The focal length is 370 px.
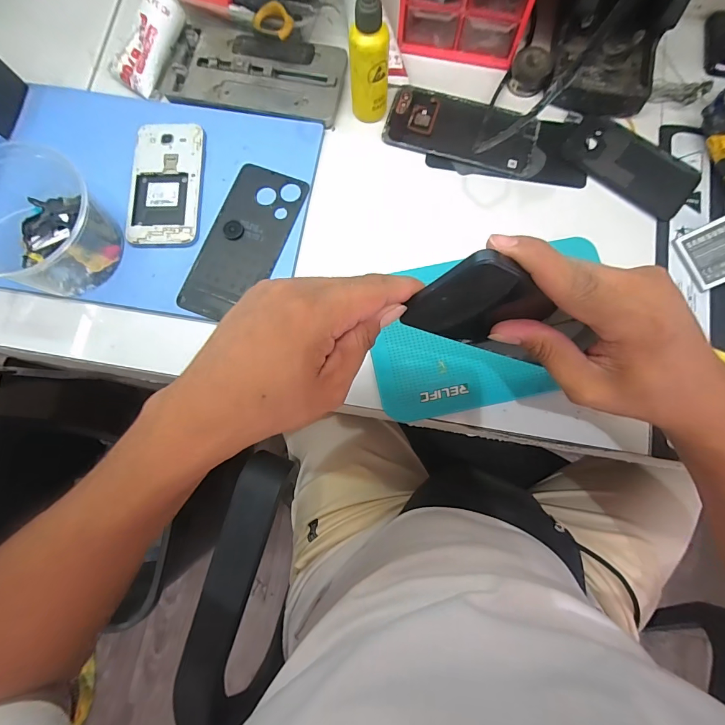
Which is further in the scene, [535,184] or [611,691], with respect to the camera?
[535,184]

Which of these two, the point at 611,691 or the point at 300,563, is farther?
the point at 300,563

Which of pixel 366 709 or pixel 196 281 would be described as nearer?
pixel 366 709

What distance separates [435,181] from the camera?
38.1cm

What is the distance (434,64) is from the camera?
0.403 m

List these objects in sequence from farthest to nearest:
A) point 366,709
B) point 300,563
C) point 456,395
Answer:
point 300,563
point 456,395
point 366,709

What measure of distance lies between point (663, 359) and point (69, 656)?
39.4 cm

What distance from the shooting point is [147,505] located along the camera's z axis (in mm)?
200

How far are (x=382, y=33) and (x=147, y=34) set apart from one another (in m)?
0.232

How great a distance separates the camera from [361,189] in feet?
1.251

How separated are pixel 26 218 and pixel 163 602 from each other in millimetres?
1027

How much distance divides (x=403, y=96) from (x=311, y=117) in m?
0.099

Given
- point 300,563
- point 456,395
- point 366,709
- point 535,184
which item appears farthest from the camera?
point 300,563

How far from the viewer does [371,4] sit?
0.991 feet

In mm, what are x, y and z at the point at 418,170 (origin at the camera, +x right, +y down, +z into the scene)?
(58, -194, 384)

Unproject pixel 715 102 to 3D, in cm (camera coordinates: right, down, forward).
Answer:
(34.9, -25.6, 36.8)

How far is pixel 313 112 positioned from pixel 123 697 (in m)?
1.361

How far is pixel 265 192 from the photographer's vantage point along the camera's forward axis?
37.2cm

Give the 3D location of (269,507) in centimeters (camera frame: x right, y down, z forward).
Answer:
(-10.8, 17.1, 43.2)

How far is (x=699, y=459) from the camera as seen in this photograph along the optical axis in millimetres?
227

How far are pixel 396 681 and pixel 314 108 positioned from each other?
471 millimetres

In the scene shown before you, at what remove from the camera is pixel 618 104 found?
1.212 feet

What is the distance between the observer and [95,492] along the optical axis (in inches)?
8.20
